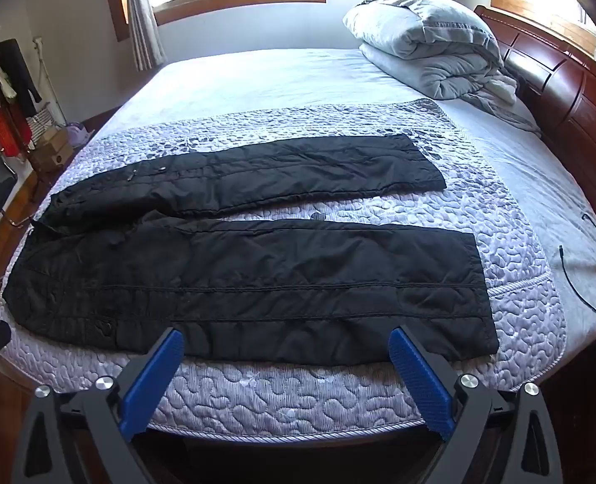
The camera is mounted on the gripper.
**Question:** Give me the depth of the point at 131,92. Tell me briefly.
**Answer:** 168.1cm.

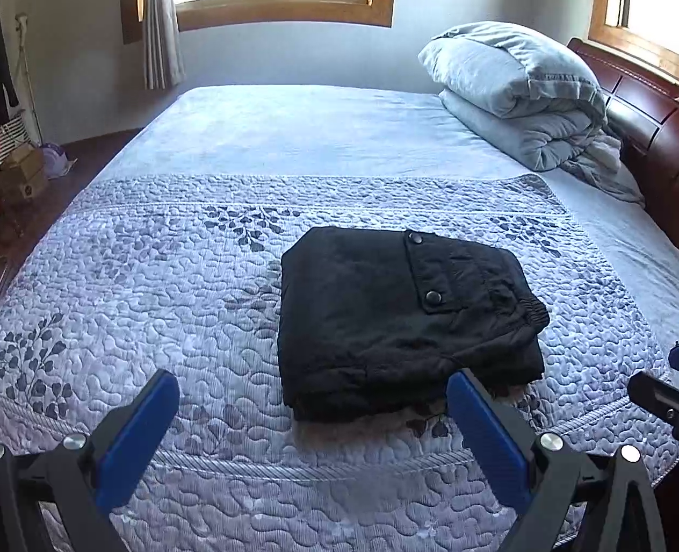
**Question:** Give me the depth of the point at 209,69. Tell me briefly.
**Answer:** 165.9cm.

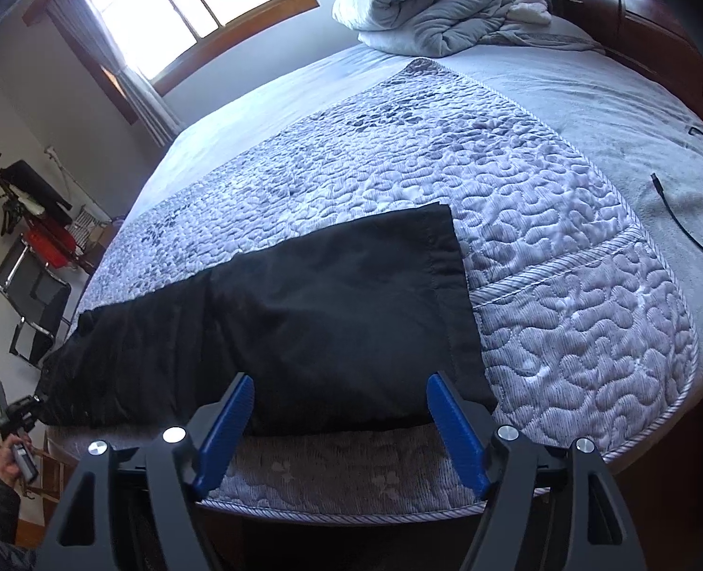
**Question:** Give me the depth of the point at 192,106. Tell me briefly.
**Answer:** 166.0cm.

